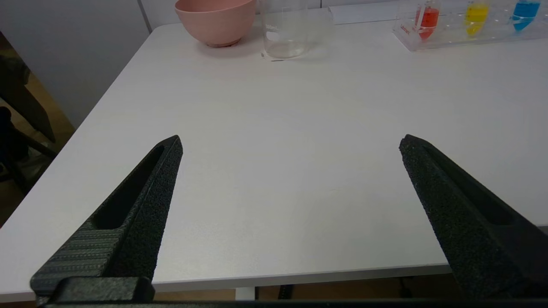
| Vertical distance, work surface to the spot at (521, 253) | 15 centimeters |
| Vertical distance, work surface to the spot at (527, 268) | 15 centimeters |
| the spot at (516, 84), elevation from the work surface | 0 centimeters |
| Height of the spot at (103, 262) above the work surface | 16 centimeters |
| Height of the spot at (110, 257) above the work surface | 16 centimeters |
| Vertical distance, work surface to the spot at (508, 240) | 15 centimeters |
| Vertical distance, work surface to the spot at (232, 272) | 0 centimeters |
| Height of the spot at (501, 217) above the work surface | 15 centimeters |
